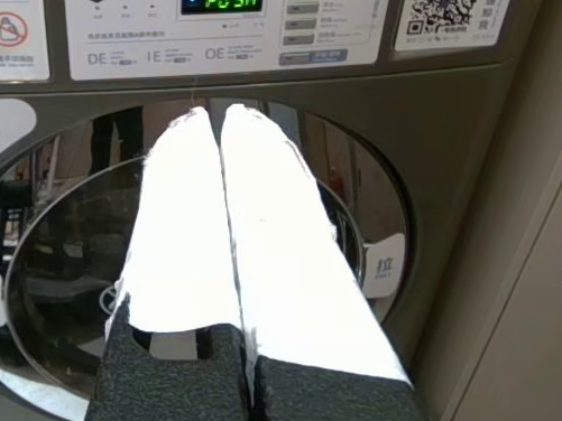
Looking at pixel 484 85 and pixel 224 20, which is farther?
pixel 484 85

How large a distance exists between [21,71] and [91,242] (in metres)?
0.231

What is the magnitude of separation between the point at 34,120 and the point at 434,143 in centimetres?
41.2

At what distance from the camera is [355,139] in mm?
760

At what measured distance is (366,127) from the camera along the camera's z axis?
748mm

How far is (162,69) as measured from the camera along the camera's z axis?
2.072 ft

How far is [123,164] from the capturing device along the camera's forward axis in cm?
70.5

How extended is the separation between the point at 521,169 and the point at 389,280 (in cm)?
19.7

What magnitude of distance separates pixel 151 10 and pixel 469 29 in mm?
299

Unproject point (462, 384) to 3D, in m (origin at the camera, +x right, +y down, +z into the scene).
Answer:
(0.247, 0.243, 1.100)

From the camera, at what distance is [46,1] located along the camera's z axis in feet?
1.844

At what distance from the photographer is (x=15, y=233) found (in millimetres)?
730

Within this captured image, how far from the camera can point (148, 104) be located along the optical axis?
2.157ft

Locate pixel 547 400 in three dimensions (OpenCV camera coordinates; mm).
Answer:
(379, 274, 1156)

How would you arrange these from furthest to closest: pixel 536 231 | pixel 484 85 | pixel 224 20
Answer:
pixel 536 231, pixel 484 85, pixel 224 20

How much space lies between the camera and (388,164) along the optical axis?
2.622 ft

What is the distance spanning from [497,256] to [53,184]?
1.800 feet

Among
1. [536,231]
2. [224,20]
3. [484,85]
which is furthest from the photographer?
[536,231]

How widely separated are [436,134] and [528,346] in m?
0.406

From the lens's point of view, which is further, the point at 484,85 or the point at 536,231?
the point at 536,231

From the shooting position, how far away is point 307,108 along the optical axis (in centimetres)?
70.9

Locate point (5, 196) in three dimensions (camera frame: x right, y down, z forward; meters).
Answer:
(-0.275, -0.013, 0.694)
